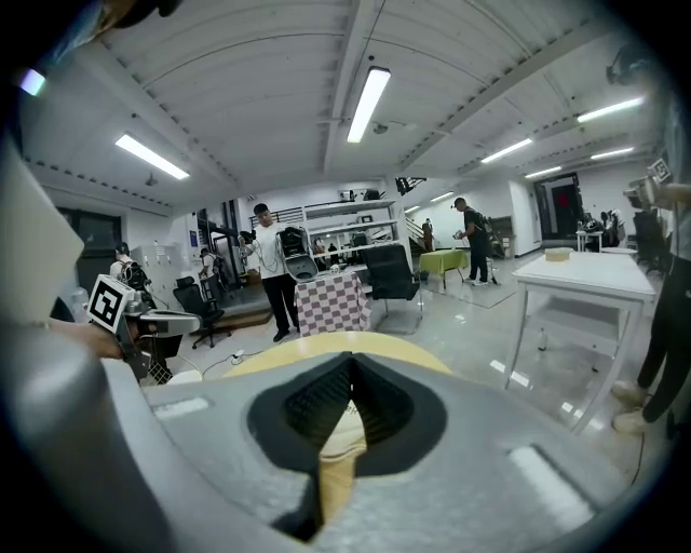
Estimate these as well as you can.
**Question:** Compute the depth of the surface at column 222, row 333 in camera coordinates.
**Answer:** 250 cm

**Question:** Depth to the surface at column 278, row 171, please.
**Answer:** 299 cm

**Question:** Find the depth of the surface at column 206, row 235.
**Answer:** 459 cm

**Question:** the depth at the surface at column 254, row 321?
**Answer:** 272 cm

